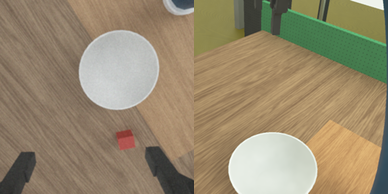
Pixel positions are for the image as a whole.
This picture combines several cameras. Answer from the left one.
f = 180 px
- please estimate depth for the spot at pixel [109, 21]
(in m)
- About 0.410 meters
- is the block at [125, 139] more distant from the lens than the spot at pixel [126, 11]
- Yep
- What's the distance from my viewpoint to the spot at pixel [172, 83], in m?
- About 0.466 meters
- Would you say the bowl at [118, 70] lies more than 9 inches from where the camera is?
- Yep
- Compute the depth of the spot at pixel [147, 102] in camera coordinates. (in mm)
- About 481 millimeters
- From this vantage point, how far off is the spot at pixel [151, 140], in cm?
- About 52.4 centimeters
